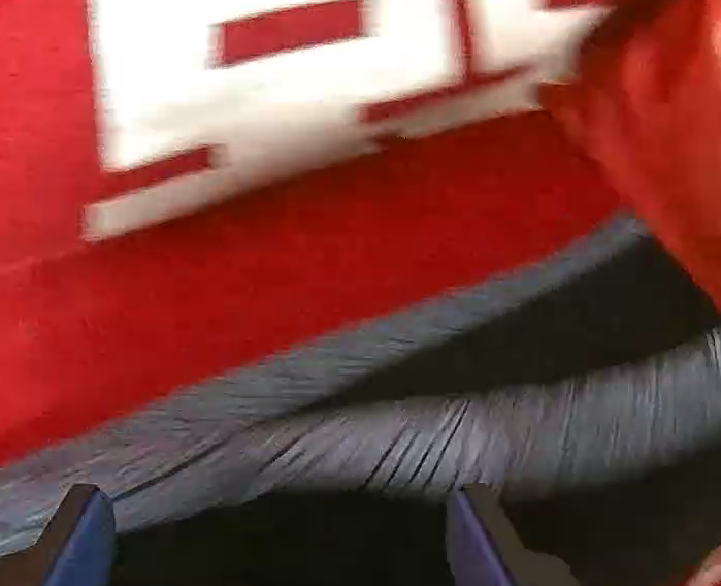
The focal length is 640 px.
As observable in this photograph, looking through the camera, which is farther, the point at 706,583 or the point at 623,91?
the point at 623,91

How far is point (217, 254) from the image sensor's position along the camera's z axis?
0.302 meters

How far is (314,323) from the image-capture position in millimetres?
296

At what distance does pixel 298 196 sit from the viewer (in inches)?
12.85

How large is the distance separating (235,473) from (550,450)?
0.136 m

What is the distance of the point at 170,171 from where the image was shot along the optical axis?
0.268 meters

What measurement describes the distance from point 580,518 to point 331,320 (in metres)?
0.146

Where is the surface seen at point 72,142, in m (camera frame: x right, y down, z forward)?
(-0.111, -0.060, 0.227)

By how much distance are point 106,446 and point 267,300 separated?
10.3 cm

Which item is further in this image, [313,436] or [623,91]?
[623,91]

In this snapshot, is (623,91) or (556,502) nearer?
(556,502)

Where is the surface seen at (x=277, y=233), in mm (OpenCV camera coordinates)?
(-40, -29, 315)

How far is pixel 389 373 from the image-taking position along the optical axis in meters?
0.273

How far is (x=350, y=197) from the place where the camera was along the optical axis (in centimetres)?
33.4

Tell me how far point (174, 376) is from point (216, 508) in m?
0.064

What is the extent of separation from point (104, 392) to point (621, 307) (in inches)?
10.33

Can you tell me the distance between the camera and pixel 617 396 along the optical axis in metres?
0.289

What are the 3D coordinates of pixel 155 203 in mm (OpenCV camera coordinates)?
(-92, -41, 279)

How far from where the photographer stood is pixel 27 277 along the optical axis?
0.267m

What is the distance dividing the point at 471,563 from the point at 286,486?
0.144 metres

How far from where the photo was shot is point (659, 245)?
0.364m
